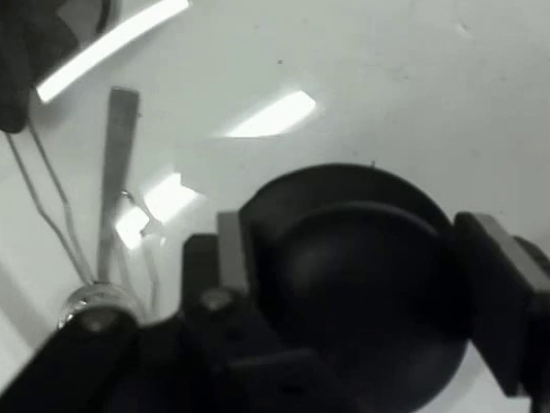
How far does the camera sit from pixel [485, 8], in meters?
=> I'd say 0.373 meters.
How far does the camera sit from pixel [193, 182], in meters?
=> I'd say 0.408 meters.
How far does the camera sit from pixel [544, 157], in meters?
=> I'd say 0.400 meters.
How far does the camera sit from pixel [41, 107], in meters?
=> I'd say 0.394 meters.
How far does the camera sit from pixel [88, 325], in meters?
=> I'd say 0.114 meters.
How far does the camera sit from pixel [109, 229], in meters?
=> I'd say 0.419 meters.
